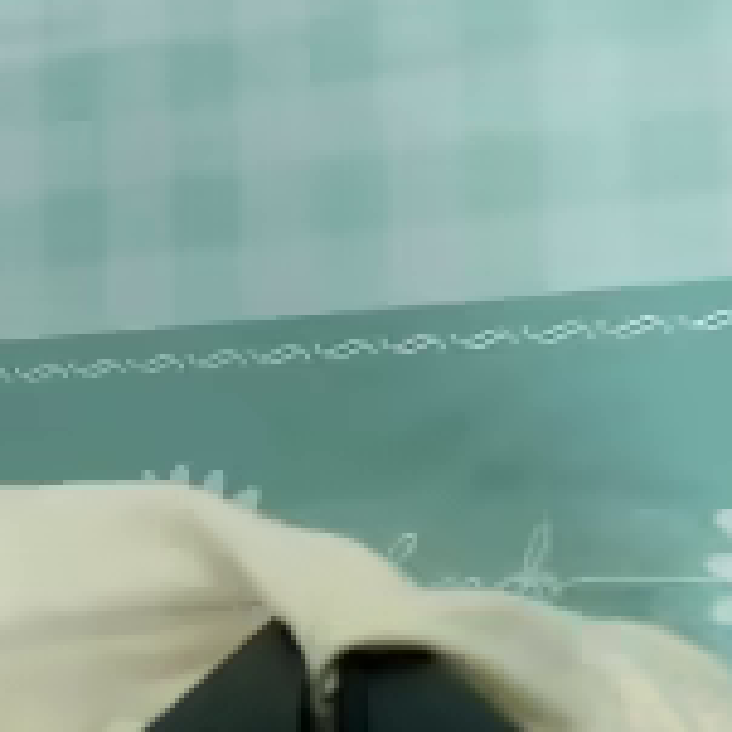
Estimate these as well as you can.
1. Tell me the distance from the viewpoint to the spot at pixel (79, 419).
~0.596 meters
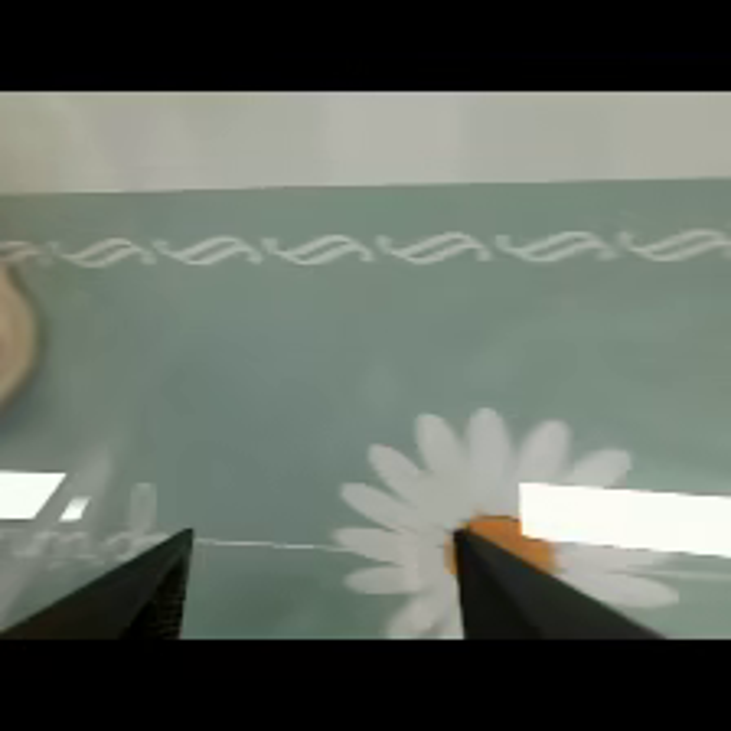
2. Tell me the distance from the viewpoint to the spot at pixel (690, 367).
~0.245 meters
